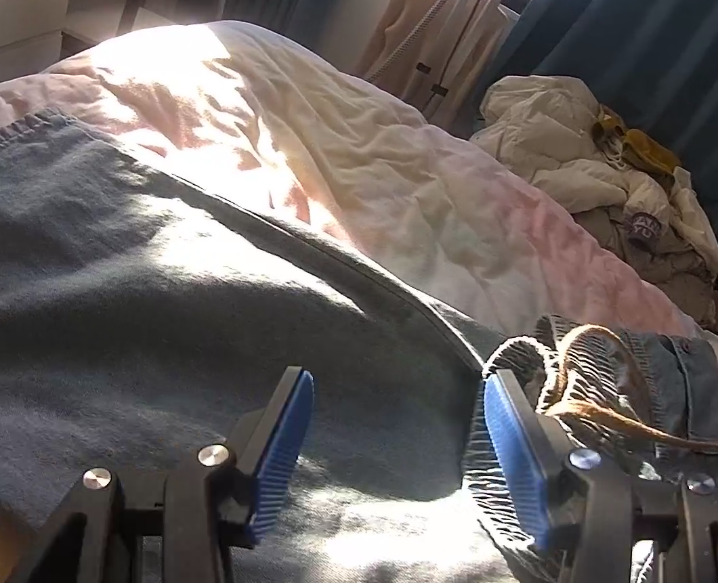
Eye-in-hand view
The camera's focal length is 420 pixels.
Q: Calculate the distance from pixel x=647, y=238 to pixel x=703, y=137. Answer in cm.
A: That's roughly 69.9 centimeters.
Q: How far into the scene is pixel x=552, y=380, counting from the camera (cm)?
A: Close to 22.1 centimeters.
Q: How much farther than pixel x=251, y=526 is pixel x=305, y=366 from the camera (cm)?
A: My estimate is 14.2 centimeters.
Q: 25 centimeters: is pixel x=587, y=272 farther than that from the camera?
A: yep
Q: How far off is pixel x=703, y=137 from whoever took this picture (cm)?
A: The depth is 101.8 centimeters.
